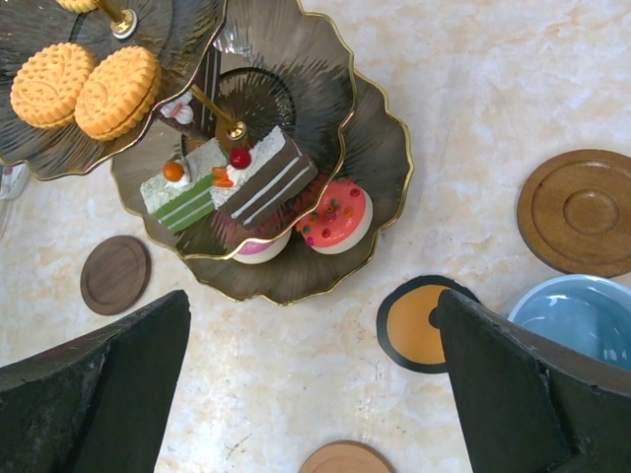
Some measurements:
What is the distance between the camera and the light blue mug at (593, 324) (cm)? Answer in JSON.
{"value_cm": 31.1}
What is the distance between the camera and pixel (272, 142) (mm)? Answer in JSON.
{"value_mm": 267}
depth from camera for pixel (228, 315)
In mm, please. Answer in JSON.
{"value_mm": 420}
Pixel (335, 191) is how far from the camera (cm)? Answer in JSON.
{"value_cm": 37.5}
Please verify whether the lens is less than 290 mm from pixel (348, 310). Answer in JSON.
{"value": false}
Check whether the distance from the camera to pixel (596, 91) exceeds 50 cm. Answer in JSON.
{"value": false}
